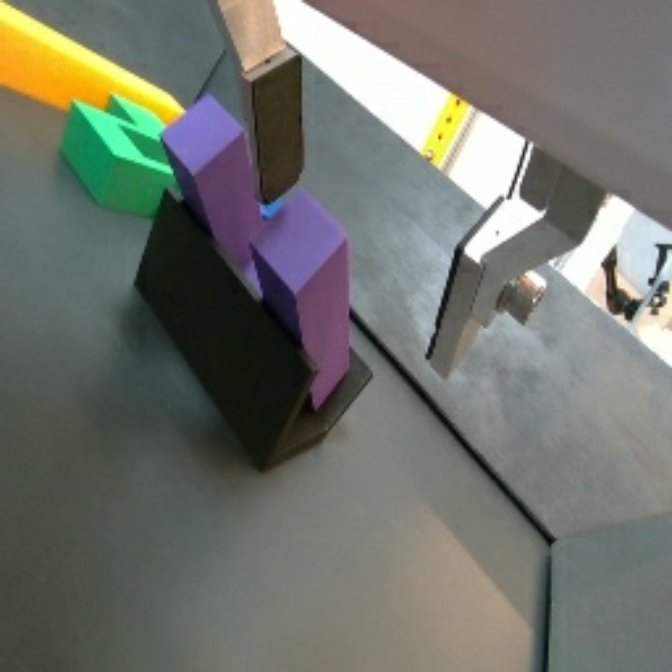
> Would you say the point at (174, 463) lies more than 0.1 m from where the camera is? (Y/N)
Y
